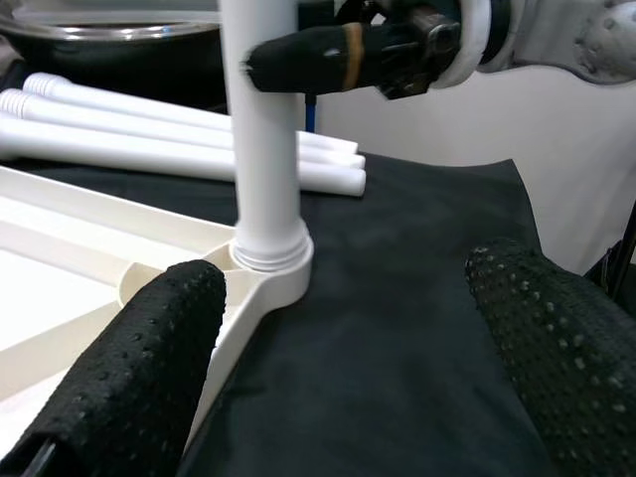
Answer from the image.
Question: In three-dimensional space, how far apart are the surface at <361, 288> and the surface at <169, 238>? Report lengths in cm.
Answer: ~16.1cm

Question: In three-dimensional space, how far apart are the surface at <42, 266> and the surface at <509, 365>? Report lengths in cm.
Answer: ~33.8cm

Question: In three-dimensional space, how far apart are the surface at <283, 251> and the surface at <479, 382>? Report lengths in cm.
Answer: ~15.4cm

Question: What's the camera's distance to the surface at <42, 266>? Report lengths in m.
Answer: ~0.312m

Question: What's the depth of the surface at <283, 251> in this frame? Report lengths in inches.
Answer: ~11.1in

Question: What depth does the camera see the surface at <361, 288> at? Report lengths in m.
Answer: ~0.322m

